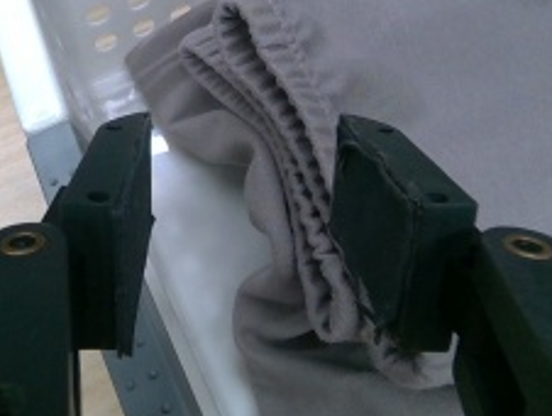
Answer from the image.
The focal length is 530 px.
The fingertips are 8.0 centimetres off the table.
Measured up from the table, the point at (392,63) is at 3.4 centimetres.
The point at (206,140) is 1.9 centimetres above the table.
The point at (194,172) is 0.0 centimetres above the table.
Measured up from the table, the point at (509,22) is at 2.3 centimetres.
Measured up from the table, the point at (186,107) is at 2.0 centimetres.
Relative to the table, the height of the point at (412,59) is 3.1 centimetres.
